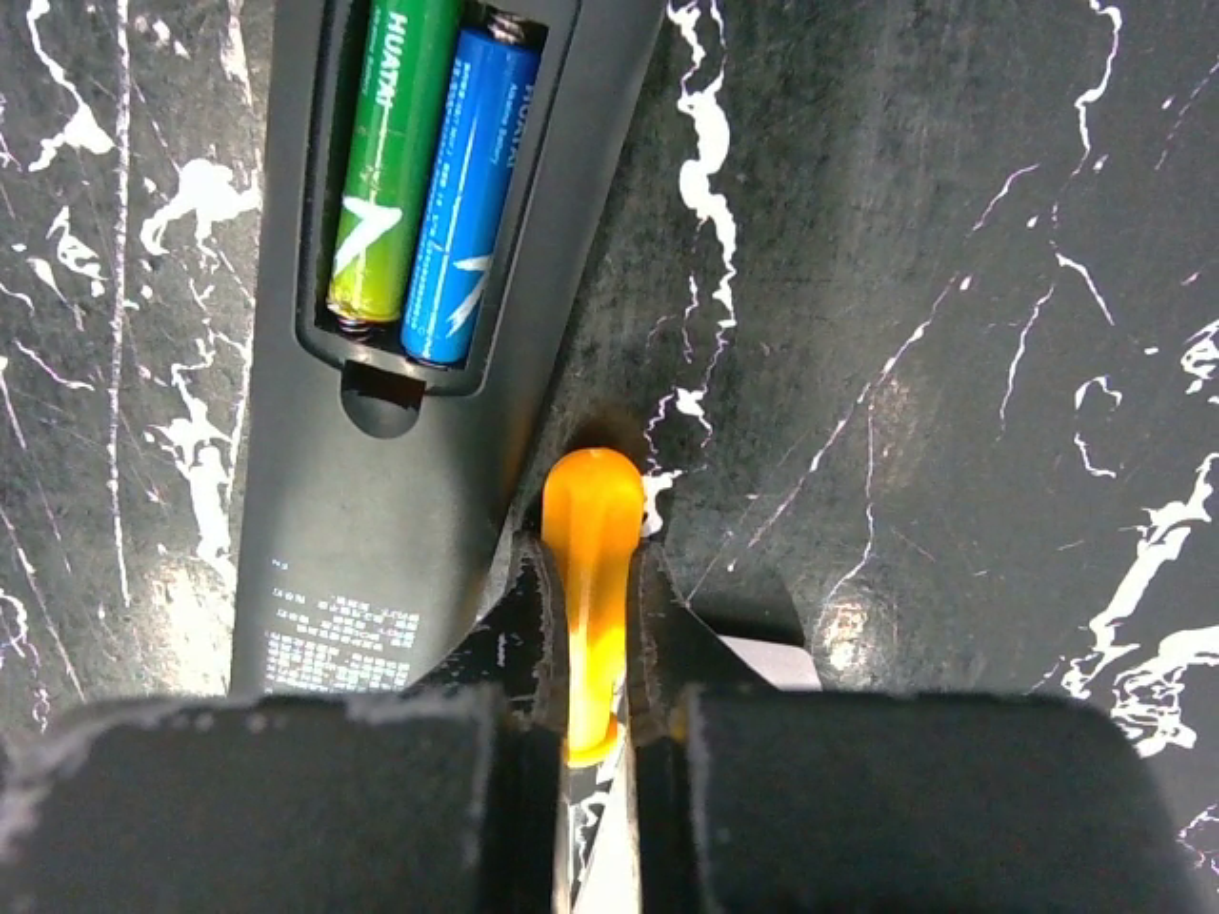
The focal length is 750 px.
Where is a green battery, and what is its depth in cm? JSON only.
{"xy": [391, 162], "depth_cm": 9.4}
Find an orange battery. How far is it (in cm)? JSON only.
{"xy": [593, 513], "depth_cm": 12.7}
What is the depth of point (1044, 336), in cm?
12.6
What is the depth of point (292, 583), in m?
0.136
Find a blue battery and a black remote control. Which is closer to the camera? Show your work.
Blue battery: at (467, 189), depth: about 9.6 cm
Black remote control: at (383, 476), depth: about 12.2 cm
Compare the depths: 9.6 < 12.2
Answer: blue battery
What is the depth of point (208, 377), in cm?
13.2
